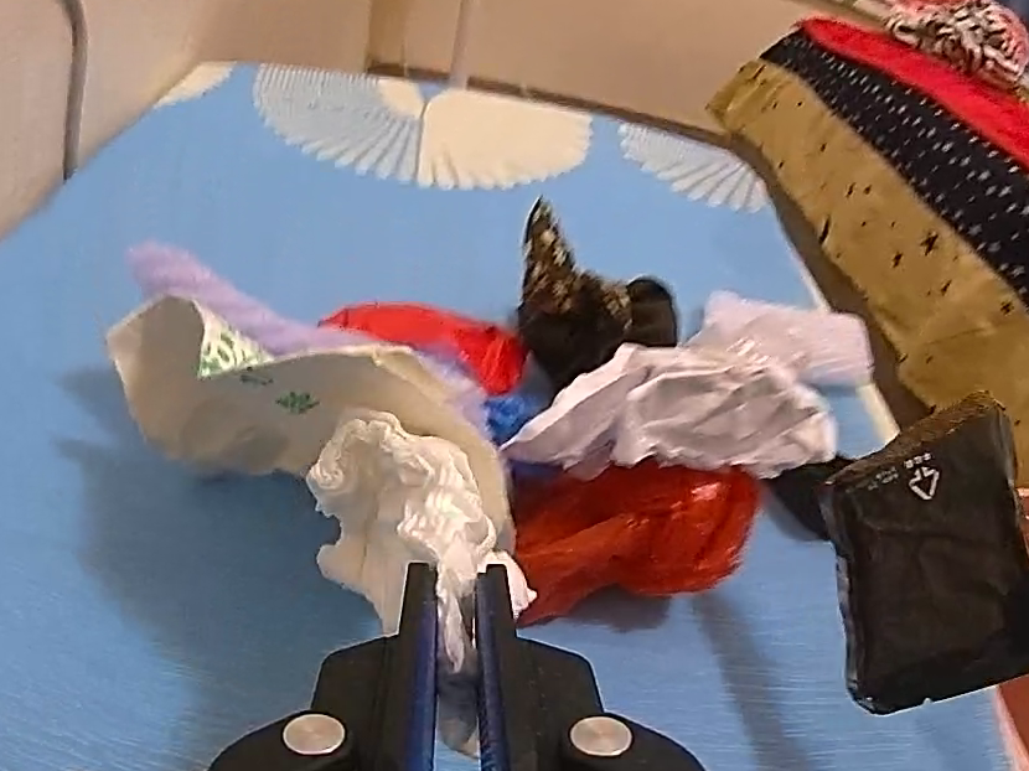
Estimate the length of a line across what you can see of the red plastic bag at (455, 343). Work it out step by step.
Real span ~ 7.2 cm
Endpoints: (360, 304), (523, 372)
Span in pixels = sqrt((523 - 360)**2 + (372 - 304)**2) = 177 px
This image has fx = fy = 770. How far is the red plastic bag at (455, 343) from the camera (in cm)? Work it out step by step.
Depth = focal length * real span / span in pixels = 770 * 7.2 / 177 = 31.3 cm
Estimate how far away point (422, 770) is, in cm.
7.7
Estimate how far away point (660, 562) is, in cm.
22.3
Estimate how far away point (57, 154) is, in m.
0.398
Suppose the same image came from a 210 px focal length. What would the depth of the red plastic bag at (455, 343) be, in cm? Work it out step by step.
Depth = focal length * real span / span in pixels = 210 * 7.2 / 177 = 8.5 cm
